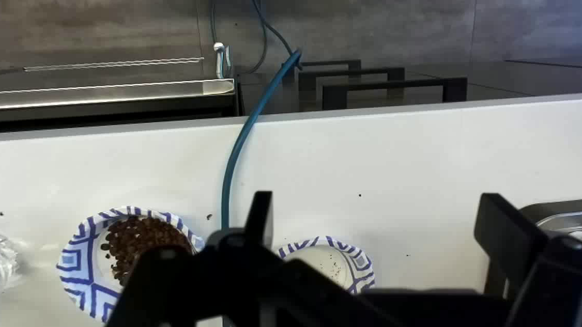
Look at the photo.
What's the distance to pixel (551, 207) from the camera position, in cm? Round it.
49 cm
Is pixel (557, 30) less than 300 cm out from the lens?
yep
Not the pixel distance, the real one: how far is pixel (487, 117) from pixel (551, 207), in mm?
165 mm
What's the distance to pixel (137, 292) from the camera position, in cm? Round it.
9 cm
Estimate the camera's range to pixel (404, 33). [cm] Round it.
144 cm
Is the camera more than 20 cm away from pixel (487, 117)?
yep
